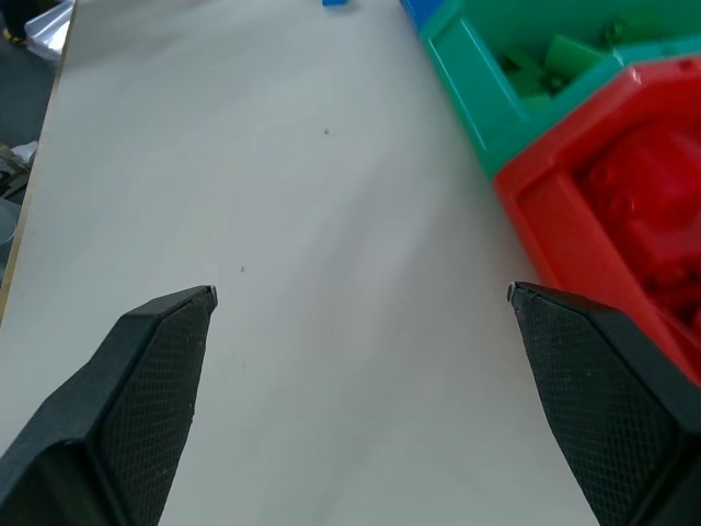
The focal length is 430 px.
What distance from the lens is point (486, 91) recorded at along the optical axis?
0.21 metres

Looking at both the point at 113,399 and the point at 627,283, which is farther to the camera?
the point at 627,283

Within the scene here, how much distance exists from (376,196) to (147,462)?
7.09 inches

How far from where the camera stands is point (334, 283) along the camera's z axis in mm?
200

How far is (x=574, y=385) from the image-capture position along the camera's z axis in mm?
75

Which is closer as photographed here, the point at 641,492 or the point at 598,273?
the point at 641,492

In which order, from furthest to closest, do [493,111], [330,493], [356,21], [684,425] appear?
[356,21], [493,111], [330,493], [684,425]

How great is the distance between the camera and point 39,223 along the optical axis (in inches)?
8.67

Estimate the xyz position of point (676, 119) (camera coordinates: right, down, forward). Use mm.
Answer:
(127, -55, 164)

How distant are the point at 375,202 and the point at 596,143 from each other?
10.2 cm

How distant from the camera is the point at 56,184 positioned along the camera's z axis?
235mm

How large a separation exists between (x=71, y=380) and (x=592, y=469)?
3.22 inches

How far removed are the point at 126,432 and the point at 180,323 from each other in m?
0.02

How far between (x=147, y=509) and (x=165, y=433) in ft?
0.04

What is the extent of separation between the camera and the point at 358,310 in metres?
0.19

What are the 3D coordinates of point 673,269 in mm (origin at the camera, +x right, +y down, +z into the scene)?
(113, 2, 148)

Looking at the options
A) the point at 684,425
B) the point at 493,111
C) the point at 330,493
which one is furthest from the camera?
the point at 493,111

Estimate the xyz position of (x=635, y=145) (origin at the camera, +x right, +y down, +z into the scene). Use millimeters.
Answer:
(110, -44, 162)

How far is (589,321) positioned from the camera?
7.2 cm

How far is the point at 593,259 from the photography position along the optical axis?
6.11 inches

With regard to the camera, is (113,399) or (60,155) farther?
(60,155)

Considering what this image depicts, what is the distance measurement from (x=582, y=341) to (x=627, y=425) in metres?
0.01

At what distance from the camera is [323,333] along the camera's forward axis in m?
0.19
